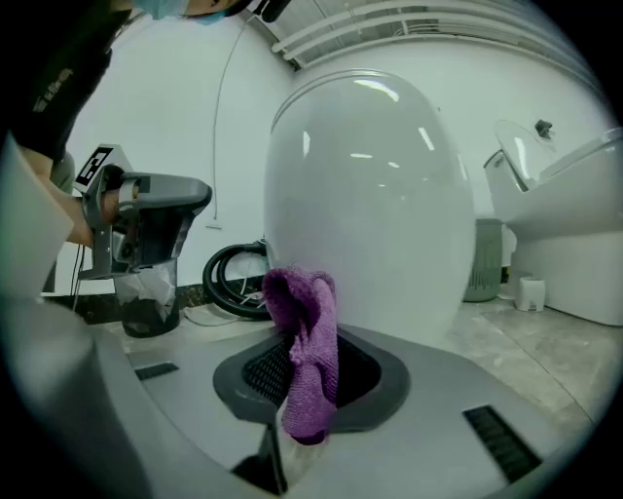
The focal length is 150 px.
how far is the surface at (221, 263) from the surface at (256, 133) in real life
Reply in plain English. Measured in 3D, the distance from the surface at (256, 133) to the surface at (221, 263) is 93.0 centimetres.
How much farther than the surface at (215, 159) is the surface at (248, 204) from the camera? Reply in plain English. The front-to-back separation from the surface at (215, 159) back to the surface at (248, 204) is 19.7 centimetres.
please estimate depth for the surface at (277, 300)
Reply in plain English. The surface at (277, 300) has a depth from the camera of 8.4 centimetres.
how far away is the surface at (277, 300) from the surface at (286, 311)
Reply in plain English. The straight-line distance between the surface at (286, 311) and the surface at (277, 300) is 0.8 centimetres.
